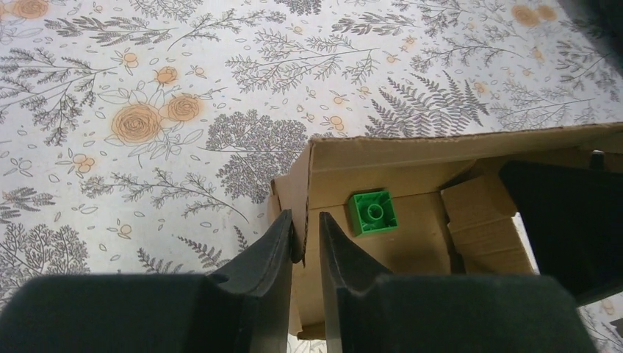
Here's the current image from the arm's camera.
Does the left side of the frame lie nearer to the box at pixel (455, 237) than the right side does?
No
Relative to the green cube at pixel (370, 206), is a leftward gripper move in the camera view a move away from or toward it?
Away from
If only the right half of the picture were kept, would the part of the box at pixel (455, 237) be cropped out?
No
